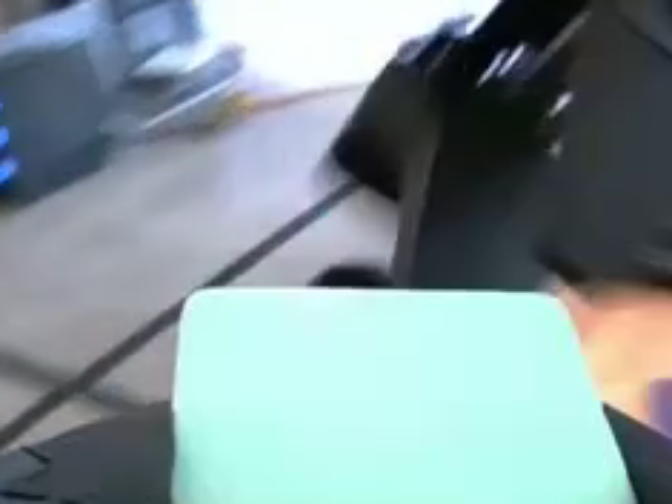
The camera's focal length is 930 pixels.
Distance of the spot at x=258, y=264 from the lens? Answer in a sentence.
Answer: The z-distance from the camera to the spot at x=258, y=264 is 2.94 m.
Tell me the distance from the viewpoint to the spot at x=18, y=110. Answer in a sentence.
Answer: Judging by eye, the spot at x=18, y=110 is 3.63 m from the camera.
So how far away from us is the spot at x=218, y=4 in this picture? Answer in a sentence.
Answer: The camera depth at the spot at x=218, y=4 is 4.83 m.
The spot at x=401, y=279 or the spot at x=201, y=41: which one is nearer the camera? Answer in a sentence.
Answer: Looking at the spot at x=401, y=279 and the spot at x=201, y=41, the camera sits closer to the spot at x=401, y=279.
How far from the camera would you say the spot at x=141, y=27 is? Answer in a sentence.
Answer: The distance from the camera to the spot at x=141, y=27 comes out to 4.47 m.
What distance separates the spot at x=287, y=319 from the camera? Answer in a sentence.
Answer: The estimated depth of the spot at x=287, y=319 from the camera is 0.11 m.
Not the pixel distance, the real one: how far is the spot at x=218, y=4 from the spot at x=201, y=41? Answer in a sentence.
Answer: distance from the spot at x=218, y=4 to the spot at x=201, y=41 is roughly 0.21 m
